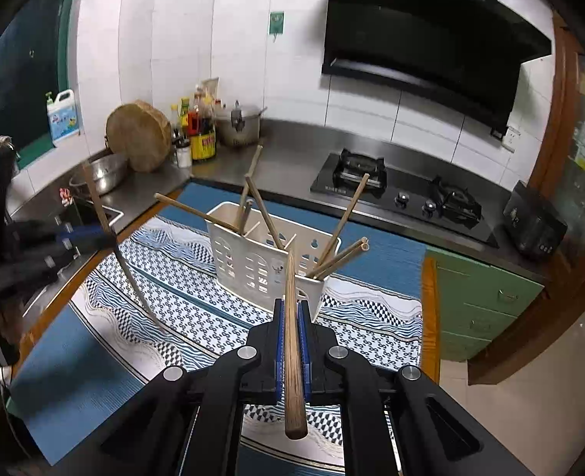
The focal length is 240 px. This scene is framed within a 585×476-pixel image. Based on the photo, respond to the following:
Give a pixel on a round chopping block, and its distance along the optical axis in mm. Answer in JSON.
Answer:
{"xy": [138, 136], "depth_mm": 723}

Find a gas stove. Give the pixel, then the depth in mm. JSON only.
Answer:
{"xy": [399, 193], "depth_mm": 767}

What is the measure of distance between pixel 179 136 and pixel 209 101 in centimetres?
26.8

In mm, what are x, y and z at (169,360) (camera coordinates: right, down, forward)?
(-190, 188, 295)

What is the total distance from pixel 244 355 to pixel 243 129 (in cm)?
105.9

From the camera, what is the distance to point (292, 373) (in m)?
0.084

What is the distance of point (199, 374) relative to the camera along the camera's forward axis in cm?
6.9

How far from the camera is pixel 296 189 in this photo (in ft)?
2.534

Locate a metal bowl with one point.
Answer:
(103, 174)

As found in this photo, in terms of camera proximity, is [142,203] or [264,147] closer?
[142,203]

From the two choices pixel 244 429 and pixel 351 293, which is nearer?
pixel 244 429

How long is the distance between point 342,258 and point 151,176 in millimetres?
876

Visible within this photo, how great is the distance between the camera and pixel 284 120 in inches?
43.48

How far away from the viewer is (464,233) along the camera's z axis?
0.681 meters

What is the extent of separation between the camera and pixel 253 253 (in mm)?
315

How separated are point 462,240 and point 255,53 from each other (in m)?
1.221

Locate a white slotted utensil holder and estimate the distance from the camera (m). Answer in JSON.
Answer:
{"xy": [245, 267], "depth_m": 0.342}

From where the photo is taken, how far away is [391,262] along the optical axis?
48.5cm

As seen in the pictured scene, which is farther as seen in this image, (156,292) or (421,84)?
(421,84)

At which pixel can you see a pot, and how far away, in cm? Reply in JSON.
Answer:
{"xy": [238, 125], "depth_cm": 90.4}

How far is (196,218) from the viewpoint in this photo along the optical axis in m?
0.572

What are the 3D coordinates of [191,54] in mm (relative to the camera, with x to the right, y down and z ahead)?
(-484, -904, 822)
